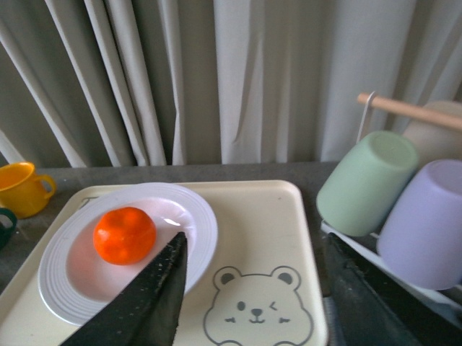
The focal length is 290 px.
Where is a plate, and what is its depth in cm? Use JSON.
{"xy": [79, 282], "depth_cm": 33.6}
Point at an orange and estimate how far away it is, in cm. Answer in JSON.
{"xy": [124, 233], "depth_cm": 34.0}
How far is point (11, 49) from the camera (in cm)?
42.5
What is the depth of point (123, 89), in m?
0.459
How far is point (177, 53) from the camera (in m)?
0.419
